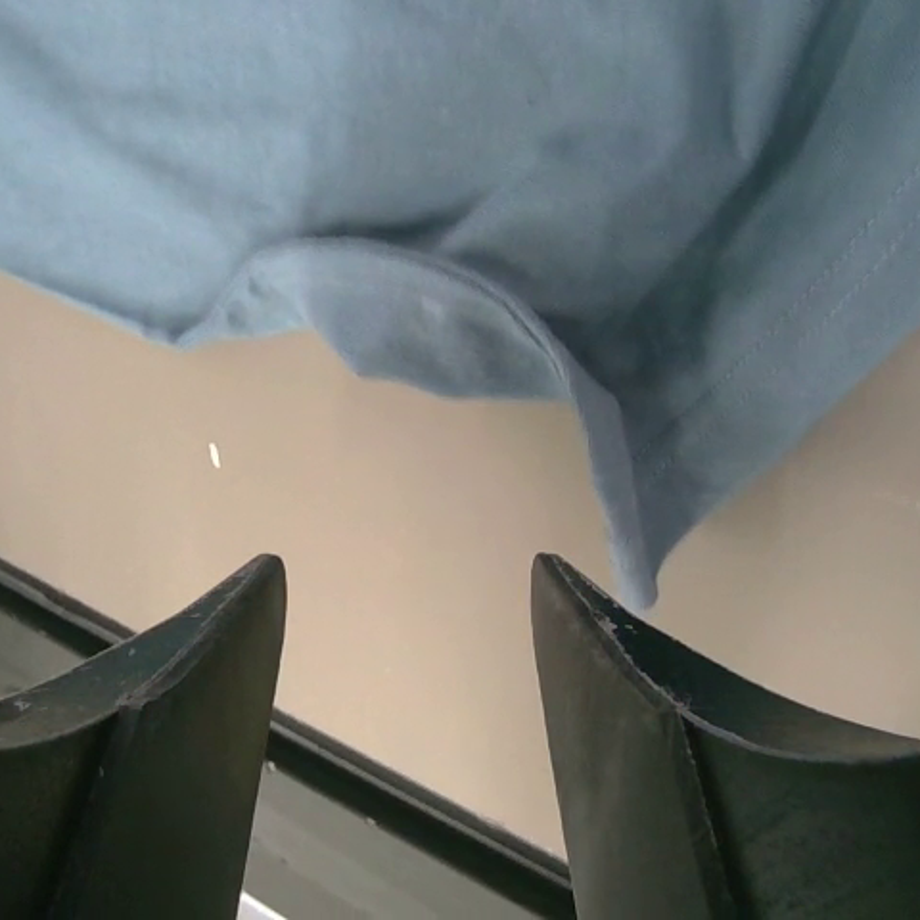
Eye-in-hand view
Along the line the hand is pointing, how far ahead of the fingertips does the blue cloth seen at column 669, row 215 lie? 6.0 cm
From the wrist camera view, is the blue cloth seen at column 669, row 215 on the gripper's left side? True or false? false
